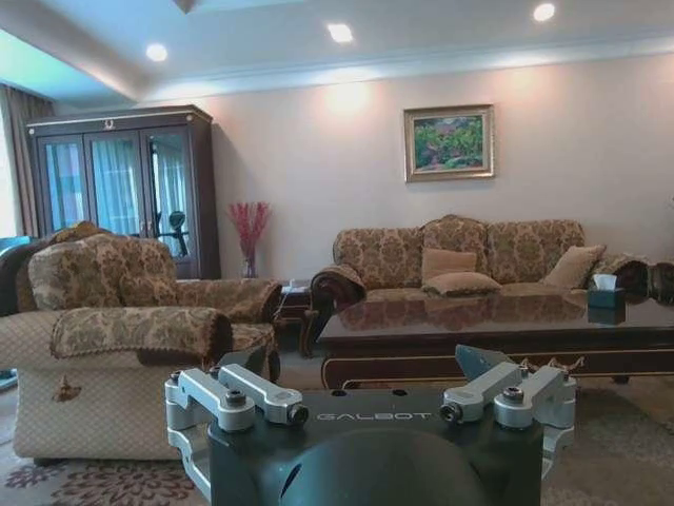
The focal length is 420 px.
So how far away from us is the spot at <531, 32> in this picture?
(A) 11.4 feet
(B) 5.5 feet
(A) 11.4 feet
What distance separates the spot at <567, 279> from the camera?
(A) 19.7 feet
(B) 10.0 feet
(B) 10.0 feet
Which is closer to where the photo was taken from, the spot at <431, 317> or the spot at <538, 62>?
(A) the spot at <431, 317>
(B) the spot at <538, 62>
(A) the spot at <431, 317>
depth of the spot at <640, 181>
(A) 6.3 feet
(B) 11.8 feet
(B) 11.8 feet
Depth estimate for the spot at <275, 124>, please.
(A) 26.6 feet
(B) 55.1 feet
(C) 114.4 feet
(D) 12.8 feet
(D) 12.8 feet
